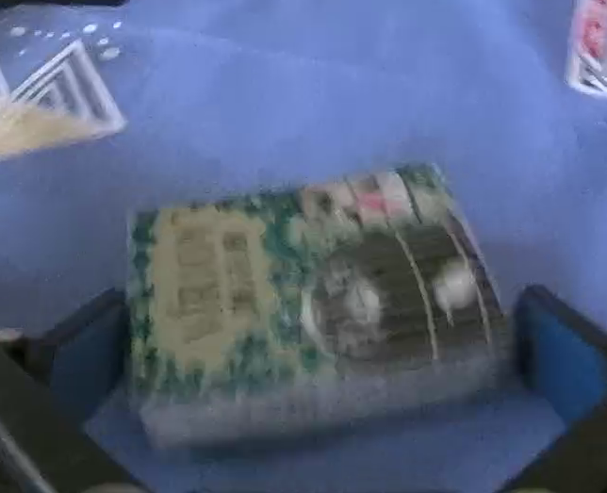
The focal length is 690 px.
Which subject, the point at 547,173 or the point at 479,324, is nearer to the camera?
the point at 479,324

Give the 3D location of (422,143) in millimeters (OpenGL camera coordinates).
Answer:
(38, 32, -219)

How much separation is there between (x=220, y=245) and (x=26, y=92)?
15.7 cm

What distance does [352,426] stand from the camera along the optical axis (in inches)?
5.94

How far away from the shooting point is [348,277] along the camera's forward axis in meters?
0.127

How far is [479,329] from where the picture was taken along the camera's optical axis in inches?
4.94

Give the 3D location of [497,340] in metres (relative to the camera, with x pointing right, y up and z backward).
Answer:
(0.035, -0.018, -0.126)

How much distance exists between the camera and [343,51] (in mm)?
262

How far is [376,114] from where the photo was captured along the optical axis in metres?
0.232

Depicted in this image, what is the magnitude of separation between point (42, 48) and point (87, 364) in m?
0.206

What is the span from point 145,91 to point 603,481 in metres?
0.220

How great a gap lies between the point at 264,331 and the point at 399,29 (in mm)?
188

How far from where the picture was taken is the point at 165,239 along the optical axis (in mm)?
139

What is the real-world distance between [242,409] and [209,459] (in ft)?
0.091

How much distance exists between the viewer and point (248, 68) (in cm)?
25.7

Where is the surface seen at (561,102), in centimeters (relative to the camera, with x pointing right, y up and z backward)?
(9.0, 4.9, -23.2)

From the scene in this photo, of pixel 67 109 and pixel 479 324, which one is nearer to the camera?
pixel 479 324

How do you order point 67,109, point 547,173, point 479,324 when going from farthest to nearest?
point 67,109 > point 547,173 > point 479,324

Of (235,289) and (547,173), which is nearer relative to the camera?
(235,289)

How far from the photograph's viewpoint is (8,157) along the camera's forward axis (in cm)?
22.4

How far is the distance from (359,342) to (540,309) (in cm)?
3.3

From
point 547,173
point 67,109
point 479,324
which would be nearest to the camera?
point 479,324

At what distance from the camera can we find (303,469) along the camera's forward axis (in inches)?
5.67
